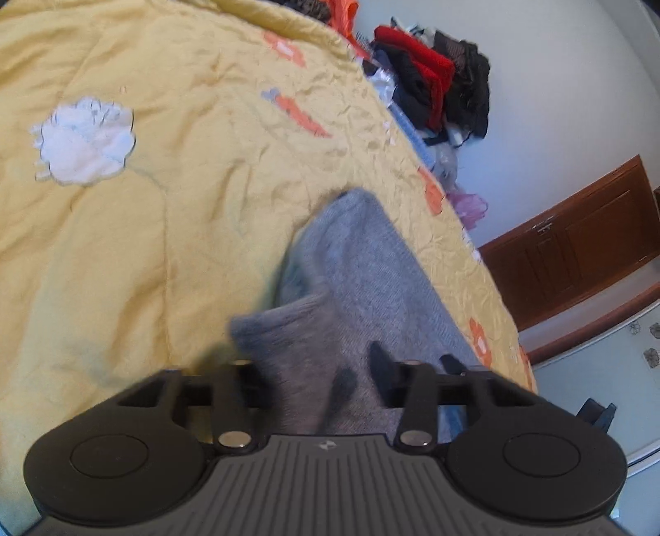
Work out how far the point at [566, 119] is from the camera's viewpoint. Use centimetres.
154.6 cm

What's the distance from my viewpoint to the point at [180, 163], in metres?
0.150 m

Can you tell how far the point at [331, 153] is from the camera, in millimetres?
304 mm

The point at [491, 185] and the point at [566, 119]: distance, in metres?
0.860 m

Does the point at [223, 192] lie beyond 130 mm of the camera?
yes

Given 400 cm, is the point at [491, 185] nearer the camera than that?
yes

